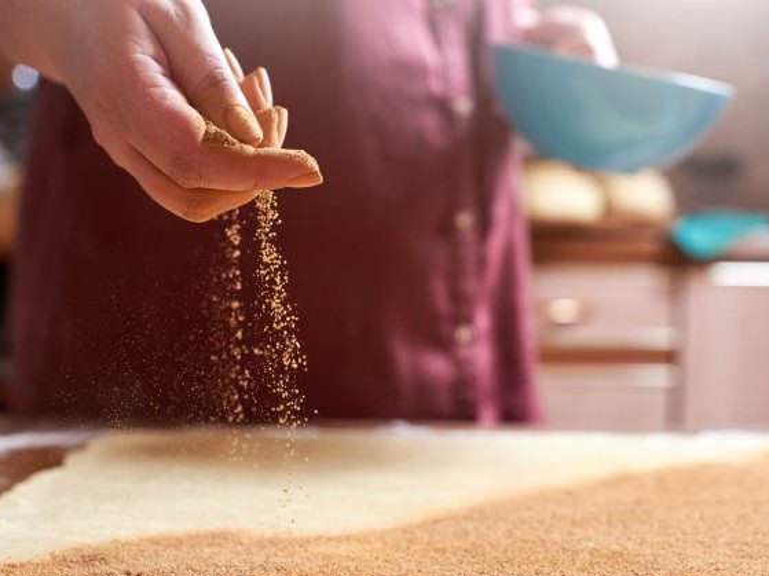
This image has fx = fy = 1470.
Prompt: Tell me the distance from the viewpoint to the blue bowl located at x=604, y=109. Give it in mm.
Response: About 1012 mm from the camera.

